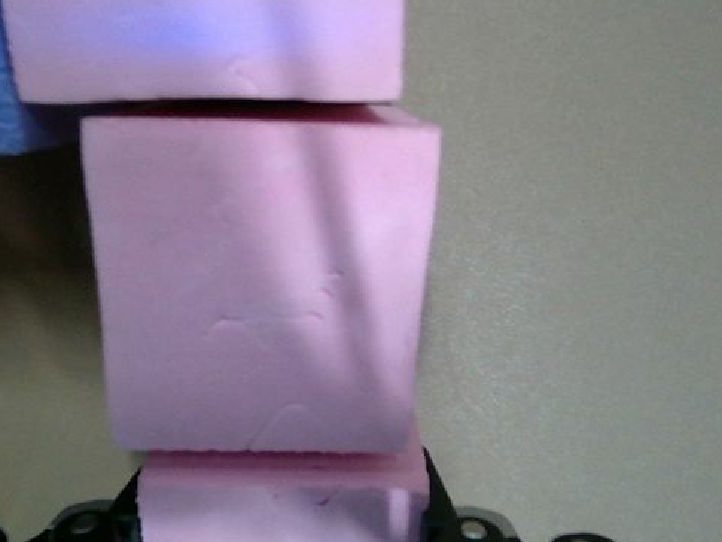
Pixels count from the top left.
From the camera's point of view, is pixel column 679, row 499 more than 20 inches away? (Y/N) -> N
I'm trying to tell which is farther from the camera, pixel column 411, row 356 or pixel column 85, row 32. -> The farther one is pixel column 411, row 356.
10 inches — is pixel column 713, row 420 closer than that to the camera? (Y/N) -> Y
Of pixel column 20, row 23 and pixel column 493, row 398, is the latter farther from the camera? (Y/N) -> Y
